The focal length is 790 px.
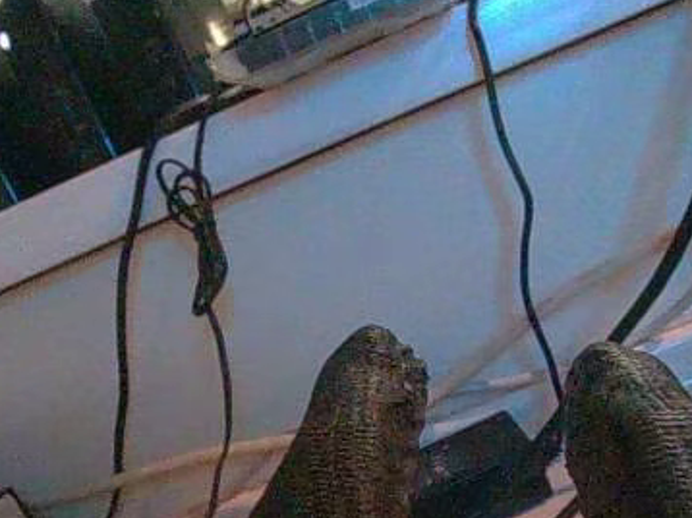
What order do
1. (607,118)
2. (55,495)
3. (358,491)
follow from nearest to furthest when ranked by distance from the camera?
(358,491), (607,118), (55,495)

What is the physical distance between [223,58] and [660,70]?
213mm

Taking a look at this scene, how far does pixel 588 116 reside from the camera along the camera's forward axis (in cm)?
40.1

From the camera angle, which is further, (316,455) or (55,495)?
(55,495)

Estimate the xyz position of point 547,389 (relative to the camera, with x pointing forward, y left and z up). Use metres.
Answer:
(0.428, -0.112, -0.073)

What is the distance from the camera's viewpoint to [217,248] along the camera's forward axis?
0.430 meters

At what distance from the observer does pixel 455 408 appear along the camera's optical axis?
17.11 inches

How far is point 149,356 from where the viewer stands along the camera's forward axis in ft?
1.504

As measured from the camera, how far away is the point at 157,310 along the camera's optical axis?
0.453 m

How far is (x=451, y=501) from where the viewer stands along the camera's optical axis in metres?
0.389

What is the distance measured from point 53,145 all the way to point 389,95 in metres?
0.195

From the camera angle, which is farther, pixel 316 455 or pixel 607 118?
pixel 607 118

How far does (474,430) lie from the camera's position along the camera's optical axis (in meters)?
0.428

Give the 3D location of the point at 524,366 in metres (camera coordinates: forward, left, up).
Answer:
(0.429, -0.099, -0.060)

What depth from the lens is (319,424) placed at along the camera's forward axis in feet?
0.262

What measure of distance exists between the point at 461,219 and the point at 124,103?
7.74 inches

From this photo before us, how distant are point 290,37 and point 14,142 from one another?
201mm

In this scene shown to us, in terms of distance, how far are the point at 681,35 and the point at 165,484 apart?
0.375m

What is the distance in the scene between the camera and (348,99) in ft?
1.327

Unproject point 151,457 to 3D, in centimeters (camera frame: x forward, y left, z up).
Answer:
(46.9, 11.4, -11.7)

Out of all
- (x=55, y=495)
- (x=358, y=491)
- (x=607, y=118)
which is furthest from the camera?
(x=55, y=495)

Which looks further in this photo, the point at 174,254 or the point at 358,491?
the point at 174,254

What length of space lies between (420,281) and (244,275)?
96 mm
